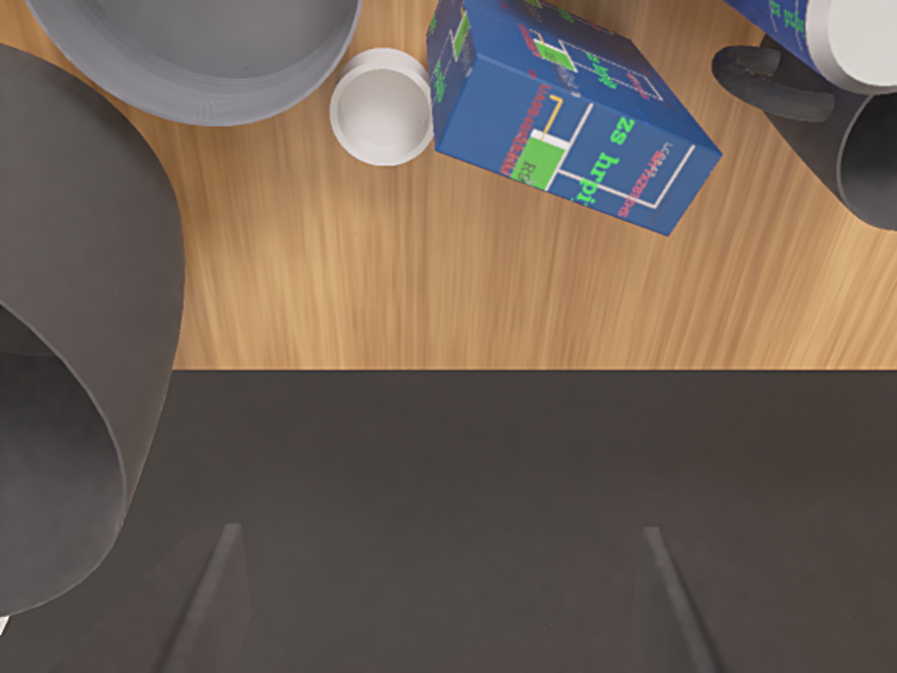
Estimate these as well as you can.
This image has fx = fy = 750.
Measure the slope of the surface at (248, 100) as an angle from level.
88 deg
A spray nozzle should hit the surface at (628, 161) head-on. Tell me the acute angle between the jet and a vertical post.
0 deg
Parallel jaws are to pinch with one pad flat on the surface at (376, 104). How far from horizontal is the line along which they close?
90 deg
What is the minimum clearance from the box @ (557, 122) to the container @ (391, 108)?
11 millimetres
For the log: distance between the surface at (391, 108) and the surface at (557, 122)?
134 millimetres
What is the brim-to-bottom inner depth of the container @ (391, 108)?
14 millimetres
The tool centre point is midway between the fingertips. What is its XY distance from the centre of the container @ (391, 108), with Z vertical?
31 millimetres
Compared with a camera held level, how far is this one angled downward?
52 deg
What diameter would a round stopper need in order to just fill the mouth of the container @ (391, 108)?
40 millimetres
